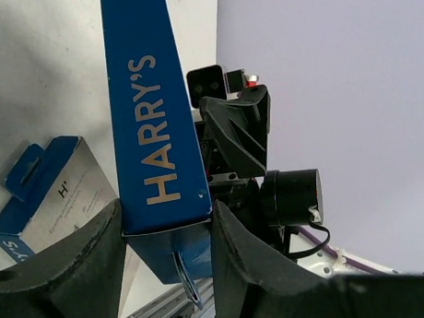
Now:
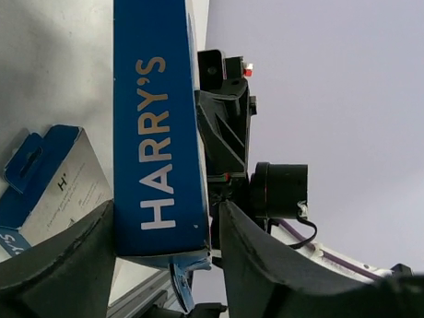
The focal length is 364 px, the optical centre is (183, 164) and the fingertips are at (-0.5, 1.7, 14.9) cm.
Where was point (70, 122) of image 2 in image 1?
[70, 132]
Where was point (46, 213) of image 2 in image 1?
[47, 219]
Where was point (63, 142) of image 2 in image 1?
[63, 151]
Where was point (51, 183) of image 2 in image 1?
[51, 190]
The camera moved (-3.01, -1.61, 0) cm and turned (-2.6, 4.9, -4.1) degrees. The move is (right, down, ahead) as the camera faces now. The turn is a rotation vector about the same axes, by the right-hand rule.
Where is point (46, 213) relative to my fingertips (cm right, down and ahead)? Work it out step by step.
Match in image 1: (47, 219)
Lens distortion: small
With the camera's turn undone = (47, 219) rotated by (2.6, -4.9, 4.1) degrees = (8, 193)
Disparity in x = 8 - 46 = -38 px
Pixels from centre = 8 - 183 = -175 px
Depth = (focal length × move right - pixels from centre × move ahead) / disparity = (364 × (-3.01) - (-175) × 0) / (-38) = (-1095.64 - 0) / (-38) = -1095.64 / (-38) = 28.8 cm
Right of the camera = (x - centre x) × depth / focal length = (46 - 183) × 28.8 / 364 = -10.8 cm
Down from the camera = (y - centre y) × depth / focal length = (213 - 164) × 28.8 / 364 = 3.9 cm
From the fingertips = (right, down, depth) - fingertips = (-10.8, 3.9, 28.8) - (-0.5, 1.7, 14.9) = (-10.3, 2.2, 13.9) cm
Is that point where the fingertips would close? no
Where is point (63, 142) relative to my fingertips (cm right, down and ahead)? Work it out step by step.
Match in image 1: (63, 151)
Lens distortion: small
With the camera's turn undone = (63, 151) rotated by (2.6, -4.9, 4.1) degrees = (29, 124)
Disparity in x = 29 - 63 = -34 px
Pixels from centre = 29 - 183 = -154 px
Depth = (focal length × move right - pixels from centre × move ahead) / disparity = (364 × (-3.01) - (-154) × 0) / (-34) = (-1095.64 - 0) / (-34) = -1095.64 / (-34) = 32.2 cm
Right of the camera = (x - centre x) × depth / focal length = (63 - 183) × 32.2 / 364 = -10.6 cm
Down from the camera = (y - centre y) × depth / focal length = (142 - 164) × 32.2 / 364 = -1.9 cm
From the fingertips = (right, down, depth) - fingertips = (-10.6, -1.9, 32.2) - (-0.5, 1.7, 14.9) = (-10.1, -3.6, 17.3) cm
Is that point where the fingertips would close? no
